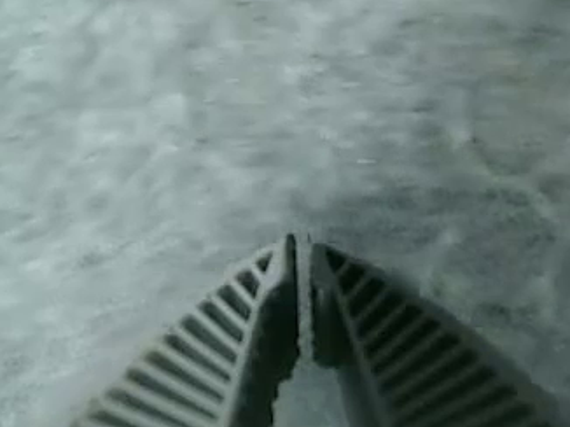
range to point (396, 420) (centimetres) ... 9.1
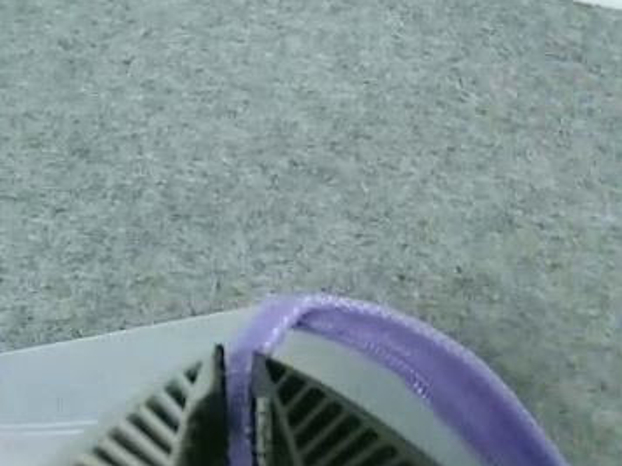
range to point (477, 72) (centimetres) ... 35.2
